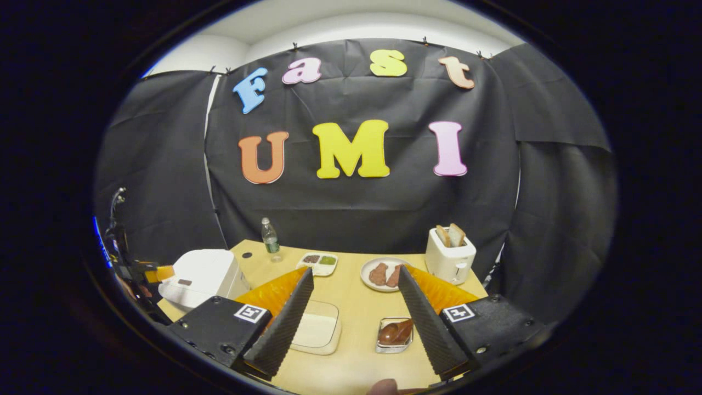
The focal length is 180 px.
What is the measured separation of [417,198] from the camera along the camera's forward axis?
2.626 ft

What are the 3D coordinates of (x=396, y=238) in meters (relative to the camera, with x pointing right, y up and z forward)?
(0.221, -0.222, 0.855)

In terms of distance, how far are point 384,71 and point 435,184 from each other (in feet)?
2.363

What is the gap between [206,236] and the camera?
832 mm

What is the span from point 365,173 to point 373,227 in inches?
11.96

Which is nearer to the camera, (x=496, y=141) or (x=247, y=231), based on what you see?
(x=496, y=141)

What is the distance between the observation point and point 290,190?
861 mm

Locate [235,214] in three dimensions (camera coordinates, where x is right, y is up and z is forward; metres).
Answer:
(-0.699, -0.095, 0.885)

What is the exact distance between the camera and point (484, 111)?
62.0 centimetres

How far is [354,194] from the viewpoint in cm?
84.0

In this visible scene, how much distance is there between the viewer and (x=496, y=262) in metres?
0.792

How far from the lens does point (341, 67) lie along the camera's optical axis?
68.9cm

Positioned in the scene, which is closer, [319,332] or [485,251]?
[319,332]

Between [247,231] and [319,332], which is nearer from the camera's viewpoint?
[319,332]

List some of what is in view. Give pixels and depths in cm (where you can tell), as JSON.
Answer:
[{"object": "plate", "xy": [372, 282], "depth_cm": 54.3}, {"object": "water bottle", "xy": [269, 238]}, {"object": "white toaster", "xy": [449, 255], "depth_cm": 44.1}, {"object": "wooden spoon", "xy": [395, 334]}]

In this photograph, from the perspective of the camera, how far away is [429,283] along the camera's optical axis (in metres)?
0.106

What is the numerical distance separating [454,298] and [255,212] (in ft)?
3.285

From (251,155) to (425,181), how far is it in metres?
0.895
